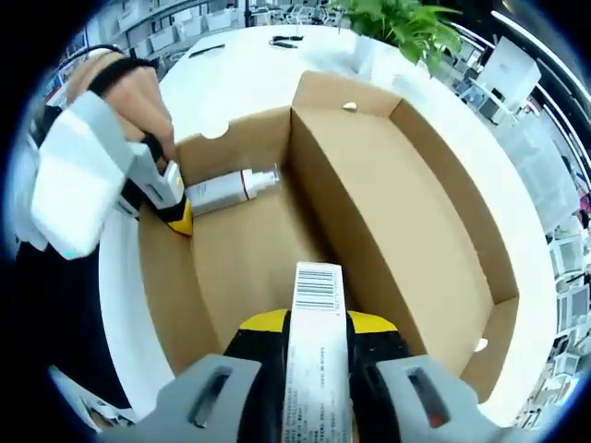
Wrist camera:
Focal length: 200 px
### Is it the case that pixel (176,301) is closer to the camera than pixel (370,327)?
No

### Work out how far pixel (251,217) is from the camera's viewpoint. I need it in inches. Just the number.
8.3

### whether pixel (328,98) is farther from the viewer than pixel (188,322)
Yes

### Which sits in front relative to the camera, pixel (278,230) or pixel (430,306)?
pixel (430,306)

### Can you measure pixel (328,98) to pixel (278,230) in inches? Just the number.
6.0

